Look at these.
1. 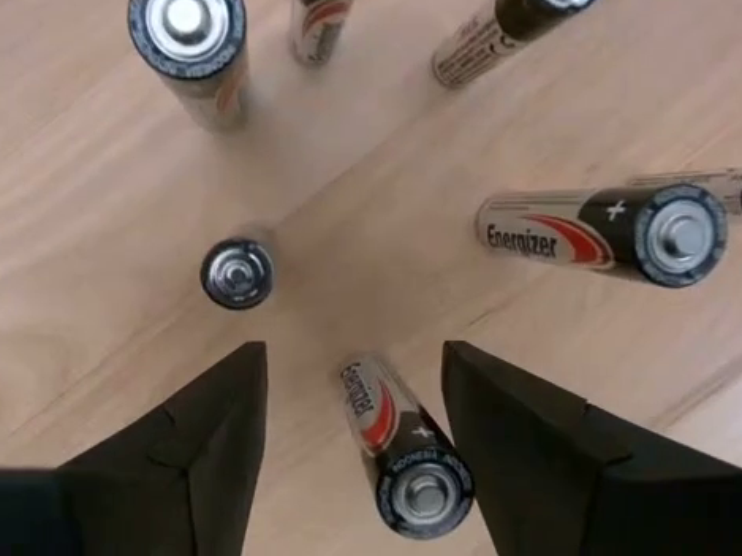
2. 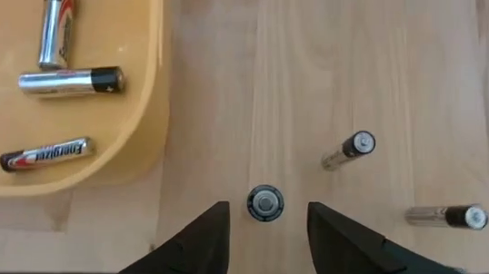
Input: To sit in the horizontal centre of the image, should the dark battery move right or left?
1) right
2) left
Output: 1
